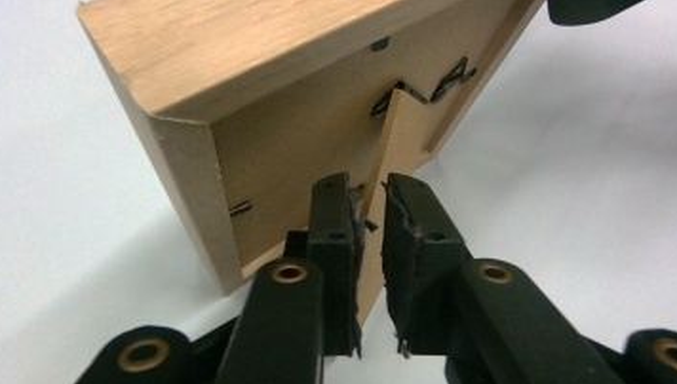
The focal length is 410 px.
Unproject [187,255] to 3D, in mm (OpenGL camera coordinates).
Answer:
(-64, -27, -174)

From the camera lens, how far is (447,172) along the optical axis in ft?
0.67

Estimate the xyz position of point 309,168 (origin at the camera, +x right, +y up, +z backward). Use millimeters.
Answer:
(-10, 8, -141)

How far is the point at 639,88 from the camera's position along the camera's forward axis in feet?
0.80

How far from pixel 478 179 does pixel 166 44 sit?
0.16m

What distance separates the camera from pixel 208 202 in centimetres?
10.1

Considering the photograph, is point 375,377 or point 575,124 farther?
point 575,124

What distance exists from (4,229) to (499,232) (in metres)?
0.22

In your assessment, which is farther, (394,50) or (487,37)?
(487,37)

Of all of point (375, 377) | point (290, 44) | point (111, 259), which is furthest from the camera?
point (111, 259)

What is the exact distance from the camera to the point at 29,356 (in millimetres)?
149

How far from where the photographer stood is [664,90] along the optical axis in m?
0.24

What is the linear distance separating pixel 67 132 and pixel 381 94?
172 mm

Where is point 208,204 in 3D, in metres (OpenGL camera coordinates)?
(-0.032, -0.003, -0.102)

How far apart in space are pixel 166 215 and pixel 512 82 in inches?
7.95

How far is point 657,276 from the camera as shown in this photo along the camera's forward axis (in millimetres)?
177

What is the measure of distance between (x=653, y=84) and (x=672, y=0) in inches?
4.02

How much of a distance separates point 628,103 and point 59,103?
31.7 centimetres

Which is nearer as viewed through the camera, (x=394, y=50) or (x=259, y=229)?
(x=394, y=50)

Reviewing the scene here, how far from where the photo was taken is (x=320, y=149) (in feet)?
0.44

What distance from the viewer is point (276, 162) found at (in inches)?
4.92

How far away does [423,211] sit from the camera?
0.287 feet

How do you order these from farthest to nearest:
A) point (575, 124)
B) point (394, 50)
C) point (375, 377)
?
point (575, 124)
point (375, 377)
point (394, 50)
